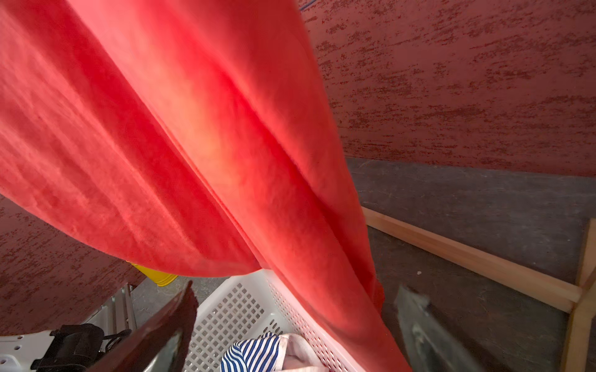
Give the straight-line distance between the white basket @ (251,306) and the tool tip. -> approximately 340 millimetres
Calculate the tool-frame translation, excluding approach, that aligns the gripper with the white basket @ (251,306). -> left: 80 millimetres and down: 274 millimetres
